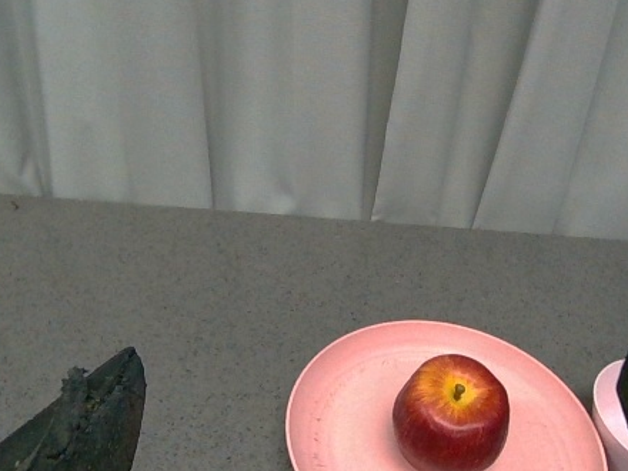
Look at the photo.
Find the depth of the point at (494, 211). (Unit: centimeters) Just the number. 70.7
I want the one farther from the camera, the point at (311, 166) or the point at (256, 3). point at (311, 166)
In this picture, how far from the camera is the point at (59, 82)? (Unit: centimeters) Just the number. 67.3
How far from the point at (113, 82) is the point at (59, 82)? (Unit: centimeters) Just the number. 6.5
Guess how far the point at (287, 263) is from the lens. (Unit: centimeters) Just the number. 63.4
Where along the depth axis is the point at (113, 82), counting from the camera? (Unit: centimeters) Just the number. 66.8
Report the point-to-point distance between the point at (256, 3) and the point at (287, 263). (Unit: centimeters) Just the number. 27.7
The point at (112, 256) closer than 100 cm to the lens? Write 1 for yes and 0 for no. 1
